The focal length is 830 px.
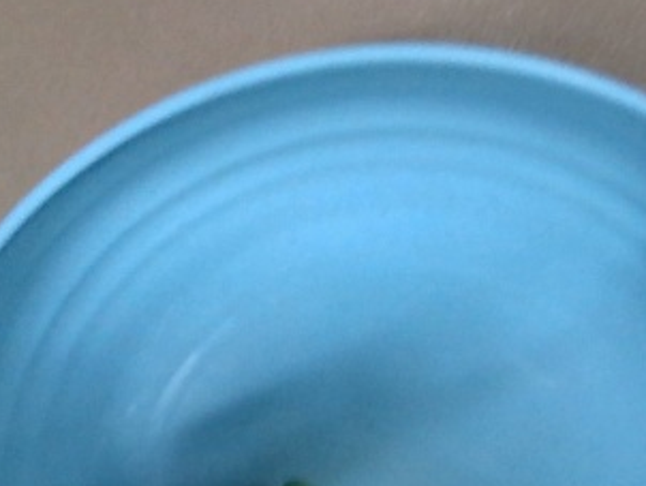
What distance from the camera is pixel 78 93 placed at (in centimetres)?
16.6

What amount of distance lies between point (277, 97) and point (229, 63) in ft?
0.082

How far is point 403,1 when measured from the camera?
15.9cm

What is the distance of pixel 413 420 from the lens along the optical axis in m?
0.161

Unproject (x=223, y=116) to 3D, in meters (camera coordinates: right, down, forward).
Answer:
(-0.017, -0.021, 0.145)

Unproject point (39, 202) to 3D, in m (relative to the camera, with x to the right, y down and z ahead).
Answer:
(-0.048, -0.007, 0.144)

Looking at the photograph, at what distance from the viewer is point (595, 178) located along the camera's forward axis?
5.72 inches

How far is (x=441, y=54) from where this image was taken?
5.34 inches

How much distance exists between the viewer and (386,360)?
0.159 m

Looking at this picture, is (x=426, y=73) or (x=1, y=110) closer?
(x=426, y=73)

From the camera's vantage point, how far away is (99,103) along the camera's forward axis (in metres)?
0.166

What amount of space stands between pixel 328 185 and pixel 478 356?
4.4cm

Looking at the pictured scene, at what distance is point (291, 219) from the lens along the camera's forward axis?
0.154m

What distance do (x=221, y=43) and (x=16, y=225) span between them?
0.051 meters

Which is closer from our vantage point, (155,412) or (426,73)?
(426,73)

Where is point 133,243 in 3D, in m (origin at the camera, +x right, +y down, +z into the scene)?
(-0.034, 0.000, 0.154)

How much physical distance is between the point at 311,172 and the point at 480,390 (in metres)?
0.053

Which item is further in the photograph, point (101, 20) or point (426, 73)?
point (101, 20)

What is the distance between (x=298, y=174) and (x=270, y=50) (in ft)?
0.091

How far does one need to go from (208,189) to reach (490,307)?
5.7 centimetres

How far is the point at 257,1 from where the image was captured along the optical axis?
161mm
